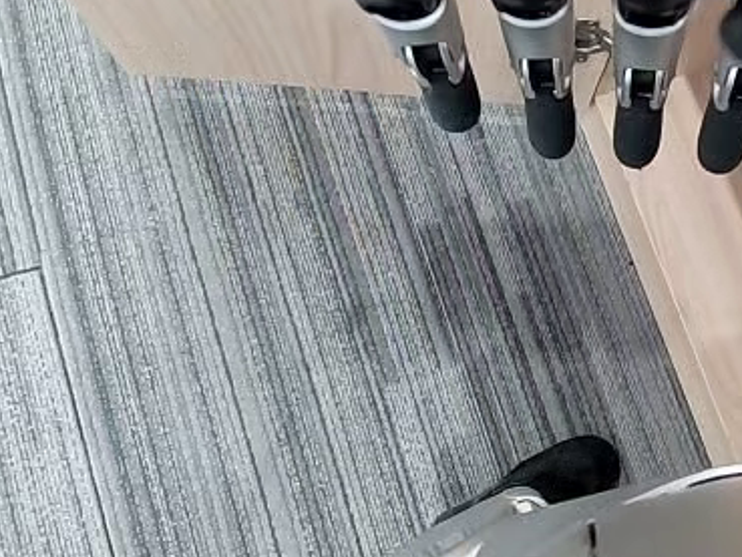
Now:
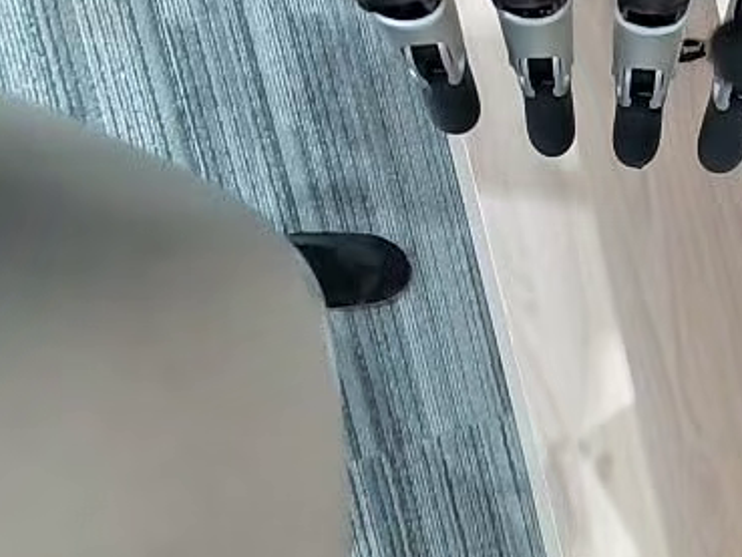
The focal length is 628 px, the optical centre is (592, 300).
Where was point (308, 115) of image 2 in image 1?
[531, 282]
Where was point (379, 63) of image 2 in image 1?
[581, 228]
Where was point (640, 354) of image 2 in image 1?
out of view
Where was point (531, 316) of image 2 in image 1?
out of view
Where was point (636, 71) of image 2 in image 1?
on the gripper
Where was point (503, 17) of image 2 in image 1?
on the gripper
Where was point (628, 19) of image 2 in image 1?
on the gripper
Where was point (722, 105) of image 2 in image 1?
on the gripper
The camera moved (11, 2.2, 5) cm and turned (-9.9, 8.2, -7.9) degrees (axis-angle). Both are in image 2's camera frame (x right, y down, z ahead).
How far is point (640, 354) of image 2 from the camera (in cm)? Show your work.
In image 1: out of view, so can't triangulate
Estimated depth ~ 59.9 cm
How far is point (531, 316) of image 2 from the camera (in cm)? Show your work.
In image 1: out of view, so can't triangulate
Estimated depth ~ 56.4 cm
